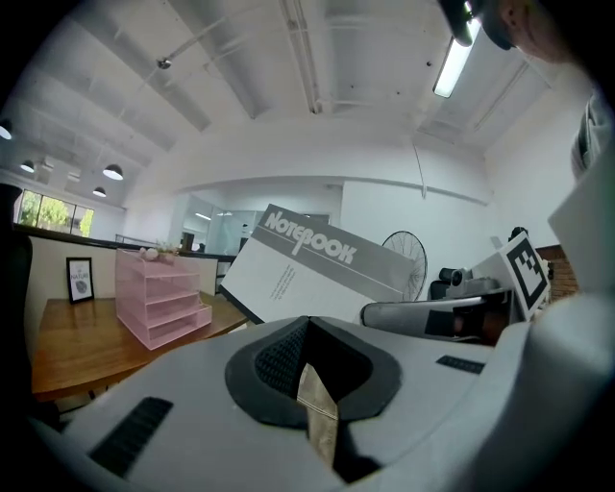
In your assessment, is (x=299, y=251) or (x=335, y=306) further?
(x=299, y=251)

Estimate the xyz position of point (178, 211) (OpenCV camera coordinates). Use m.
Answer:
(-2.903, -0.763, 2.577)

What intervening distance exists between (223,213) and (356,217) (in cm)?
408.5

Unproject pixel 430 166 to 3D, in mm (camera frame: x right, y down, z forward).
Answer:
(1644, -1069, 1473)

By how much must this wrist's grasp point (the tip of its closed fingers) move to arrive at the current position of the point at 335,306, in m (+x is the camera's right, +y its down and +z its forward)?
(0.020, 0.007, 0.029)

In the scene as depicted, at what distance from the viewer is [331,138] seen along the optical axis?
1.753 meters

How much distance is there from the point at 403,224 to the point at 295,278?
179.3cm

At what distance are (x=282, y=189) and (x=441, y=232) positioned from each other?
3632 millimetres

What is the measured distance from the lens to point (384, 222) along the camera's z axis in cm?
156.4

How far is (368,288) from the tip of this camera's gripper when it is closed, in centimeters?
6.0

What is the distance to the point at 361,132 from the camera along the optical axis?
5.532ft

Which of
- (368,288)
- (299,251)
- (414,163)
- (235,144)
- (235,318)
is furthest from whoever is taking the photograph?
(235,144)

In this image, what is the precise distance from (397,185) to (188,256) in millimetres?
2290

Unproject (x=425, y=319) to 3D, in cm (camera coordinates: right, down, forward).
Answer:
(9.0, 5.7, 8.7)

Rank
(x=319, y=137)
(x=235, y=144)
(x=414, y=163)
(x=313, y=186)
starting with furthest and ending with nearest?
1. (x=313, y=186)
2. (x=235, y=144)
3. (x=319, y=137)
4. (x=414, y=163)

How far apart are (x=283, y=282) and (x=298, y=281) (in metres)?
0.017

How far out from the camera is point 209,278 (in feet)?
3.763

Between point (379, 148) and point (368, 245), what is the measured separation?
2.157 metres

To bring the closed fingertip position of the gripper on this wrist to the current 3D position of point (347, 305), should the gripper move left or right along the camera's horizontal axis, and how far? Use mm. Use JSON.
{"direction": "right", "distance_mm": 31}

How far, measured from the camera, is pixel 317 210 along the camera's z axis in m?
3.696

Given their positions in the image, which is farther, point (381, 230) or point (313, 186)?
point (313, 186)

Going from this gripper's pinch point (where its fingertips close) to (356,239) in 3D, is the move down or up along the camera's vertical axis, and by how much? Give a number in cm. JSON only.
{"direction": "up", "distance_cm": 6.0}

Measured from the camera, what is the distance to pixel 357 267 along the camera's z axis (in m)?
0.146

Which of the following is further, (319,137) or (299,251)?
(319,137)

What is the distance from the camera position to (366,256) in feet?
0.485

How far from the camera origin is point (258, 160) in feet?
6.270

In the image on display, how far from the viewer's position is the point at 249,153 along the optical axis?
1.961 meters
